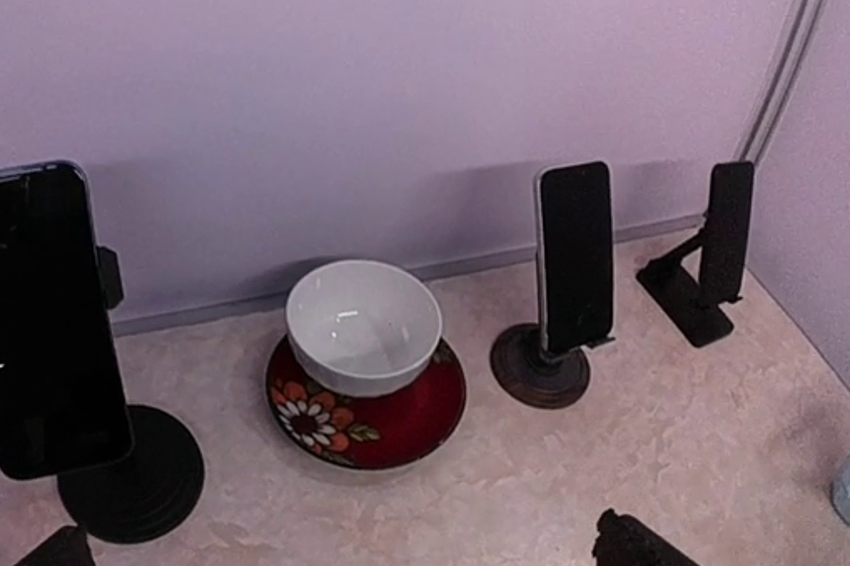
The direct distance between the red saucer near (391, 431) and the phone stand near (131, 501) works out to 7.9 inches.
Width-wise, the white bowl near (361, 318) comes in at 4.5 inches.
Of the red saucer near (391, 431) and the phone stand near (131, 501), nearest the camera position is the phone stand.
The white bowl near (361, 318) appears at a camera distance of 19.1 inches.
